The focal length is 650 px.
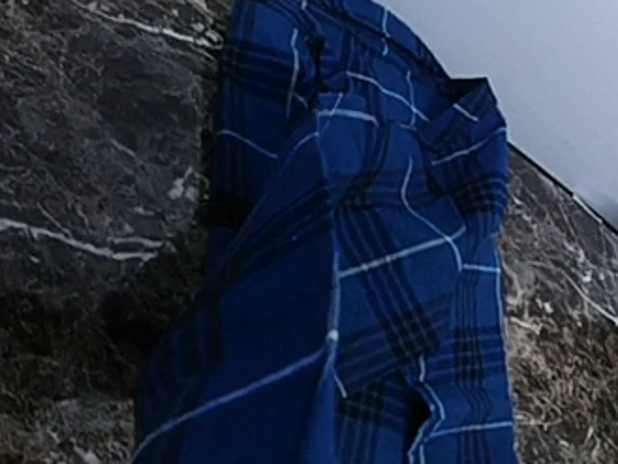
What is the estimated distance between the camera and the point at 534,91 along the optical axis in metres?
0.631

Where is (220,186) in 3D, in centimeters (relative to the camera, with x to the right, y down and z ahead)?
(-5.4, -2.8, 39.0)

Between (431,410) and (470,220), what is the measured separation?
0.153m

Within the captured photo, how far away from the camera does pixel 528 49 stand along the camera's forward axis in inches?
23.20

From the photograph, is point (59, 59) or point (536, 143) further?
point (536, 143)

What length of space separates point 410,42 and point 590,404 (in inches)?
15.04

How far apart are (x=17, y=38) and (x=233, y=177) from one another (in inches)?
6.34

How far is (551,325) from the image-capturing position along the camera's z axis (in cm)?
57.5

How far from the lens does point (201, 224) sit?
1.263 feet

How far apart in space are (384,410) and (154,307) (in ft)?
0.509

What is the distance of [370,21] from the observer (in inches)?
20.61

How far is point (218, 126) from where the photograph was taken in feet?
1.345

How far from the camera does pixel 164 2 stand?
1.437ft

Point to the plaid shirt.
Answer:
(354,316)

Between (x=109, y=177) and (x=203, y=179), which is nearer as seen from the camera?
(x=109, y=177)

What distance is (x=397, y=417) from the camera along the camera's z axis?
1.287ft

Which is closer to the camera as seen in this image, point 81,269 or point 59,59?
point 81,269

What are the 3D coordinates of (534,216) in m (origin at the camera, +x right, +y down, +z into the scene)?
(0.230, -0.017, 0.632)
